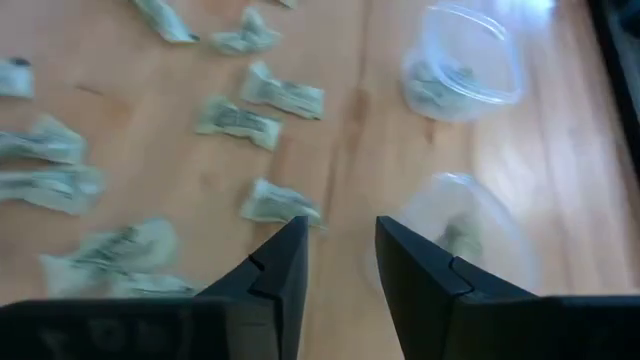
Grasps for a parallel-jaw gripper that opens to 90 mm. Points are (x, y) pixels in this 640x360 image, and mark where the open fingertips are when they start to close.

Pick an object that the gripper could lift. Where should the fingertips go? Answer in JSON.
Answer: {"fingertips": [[232, 151], [248, 100]]}

